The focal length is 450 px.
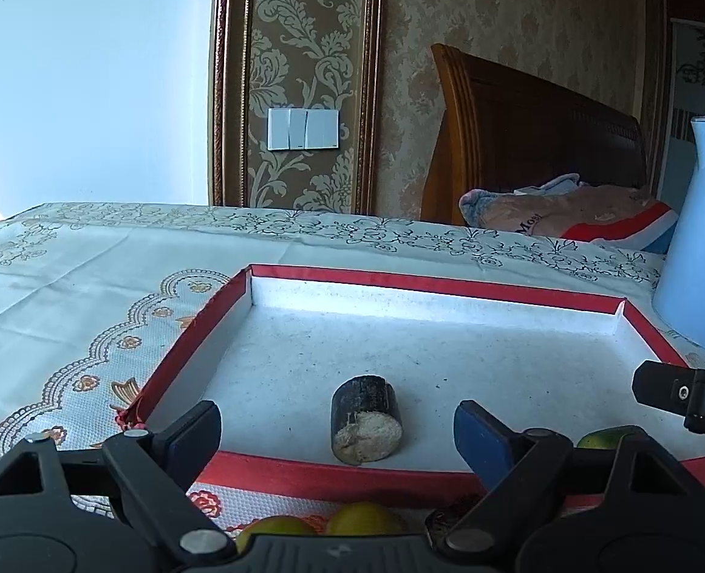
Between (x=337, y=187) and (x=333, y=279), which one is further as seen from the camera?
(x=337, y=187)

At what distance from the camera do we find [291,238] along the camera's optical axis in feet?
1.71

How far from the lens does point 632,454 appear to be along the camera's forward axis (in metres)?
0.08

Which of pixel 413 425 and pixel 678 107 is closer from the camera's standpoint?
pixel 413 425

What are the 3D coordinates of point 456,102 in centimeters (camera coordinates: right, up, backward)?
(28.0, 49.0, -112.3)

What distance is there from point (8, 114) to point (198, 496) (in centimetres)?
82.3

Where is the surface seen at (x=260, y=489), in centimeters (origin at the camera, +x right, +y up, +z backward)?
(-4.0, -8.9, -18.3)

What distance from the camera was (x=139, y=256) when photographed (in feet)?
1.45

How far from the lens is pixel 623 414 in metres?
0.25

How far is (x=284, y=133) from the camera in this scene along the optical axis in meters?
0.91

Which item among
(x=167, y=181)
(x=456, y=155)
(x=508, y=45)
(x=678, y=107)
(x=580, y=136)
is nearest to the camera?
(x=167, y=181)

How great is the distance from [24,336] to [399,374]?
0.28 metres

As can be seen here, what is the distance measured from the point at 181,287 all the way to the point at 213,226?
184mm

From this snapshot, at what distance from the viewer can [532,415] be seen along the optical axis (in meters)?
0.25

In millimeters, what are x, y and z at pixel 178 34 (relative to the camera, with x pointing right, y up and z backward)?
(-328, 483, -727)

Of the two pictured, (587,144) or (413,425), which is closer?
(413,425)

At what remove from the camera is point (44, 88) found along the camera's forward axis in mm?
639

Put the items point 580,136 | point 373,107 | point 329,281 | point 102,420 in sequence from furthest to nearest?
point 580,136
point 373,107
point 329,281
point 102,420

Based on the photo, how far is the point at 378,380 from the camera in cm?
22.3

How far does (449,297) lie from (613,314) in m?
0.15

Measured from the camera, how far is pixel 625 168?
2.01 meters

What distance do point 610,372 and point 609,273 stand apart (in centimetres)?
26.4

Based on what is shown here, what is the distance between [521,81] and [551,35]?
0.38 m
